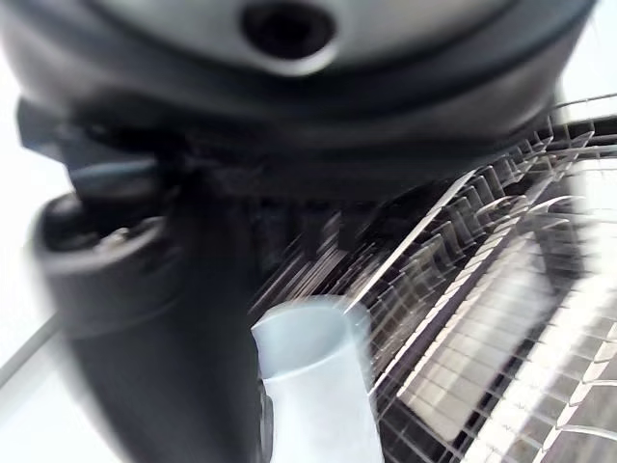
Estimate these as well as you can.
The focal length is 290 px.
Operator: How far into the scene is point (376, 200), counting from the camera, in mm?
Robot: 64
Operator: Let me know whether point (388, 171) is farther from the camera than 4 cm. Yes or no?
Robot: Yes
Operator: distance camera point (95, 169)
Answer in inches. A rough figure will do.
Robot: 2
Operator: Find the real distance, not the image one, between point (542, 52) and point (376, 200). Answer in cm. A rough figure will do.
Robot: 3
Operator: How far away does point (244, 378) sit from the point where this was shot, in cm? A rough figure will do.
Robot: 6
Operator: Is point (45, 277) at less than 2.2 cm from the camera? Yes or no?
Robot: No
